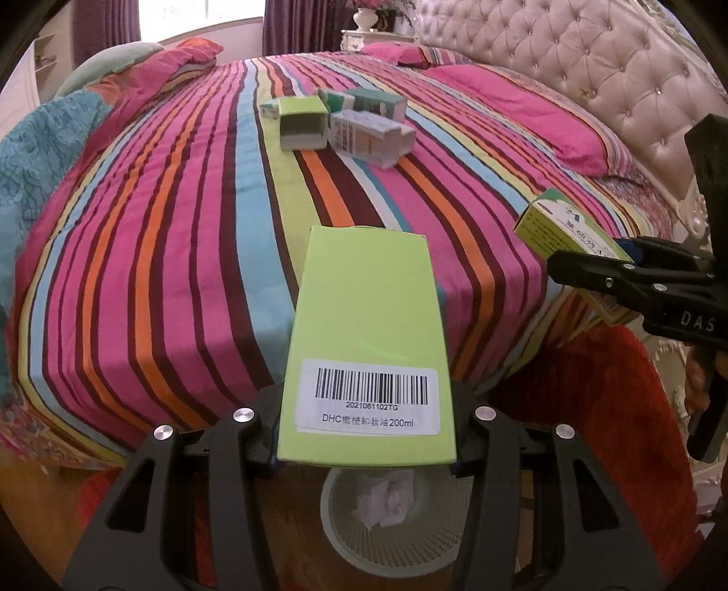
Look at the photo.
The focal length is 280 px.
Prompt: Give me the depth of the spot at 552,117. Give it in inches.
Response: 18.1

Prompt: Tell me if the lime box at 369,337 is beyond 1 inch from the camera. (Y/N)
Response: Y

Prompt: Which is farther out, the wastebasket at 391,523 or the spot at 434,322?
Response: wastebasket at 391,523

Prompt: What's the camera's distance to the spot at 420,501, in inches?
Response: 18.7

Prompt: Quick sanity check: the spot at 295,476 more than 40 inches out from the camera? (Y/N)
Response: N

